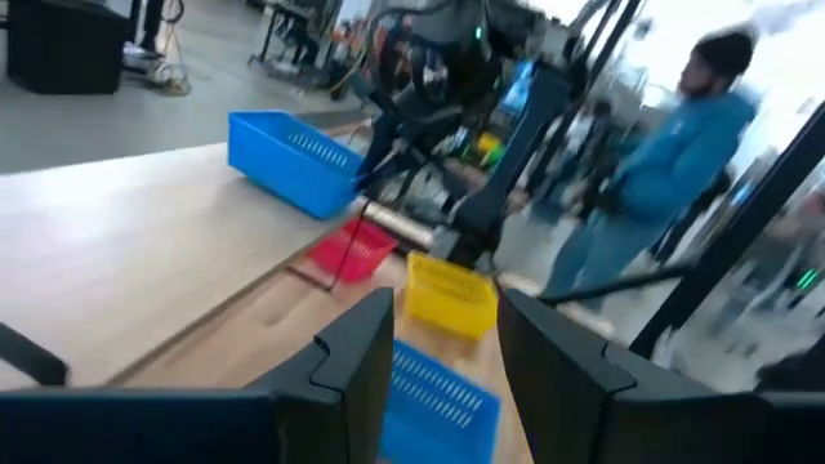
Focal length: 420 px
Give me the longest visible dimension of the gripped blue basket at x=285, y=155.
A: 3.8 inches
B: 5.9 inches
B
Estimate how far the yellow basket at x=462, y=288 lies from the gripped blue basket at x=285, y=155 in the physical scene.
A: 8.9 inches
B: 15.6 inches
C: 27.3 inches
B
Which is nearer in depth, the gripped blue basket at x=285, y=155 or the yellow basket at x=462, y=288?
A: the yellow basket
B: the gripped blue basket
B
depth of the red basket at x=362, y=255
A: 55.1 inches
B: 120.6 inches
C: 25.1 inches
C
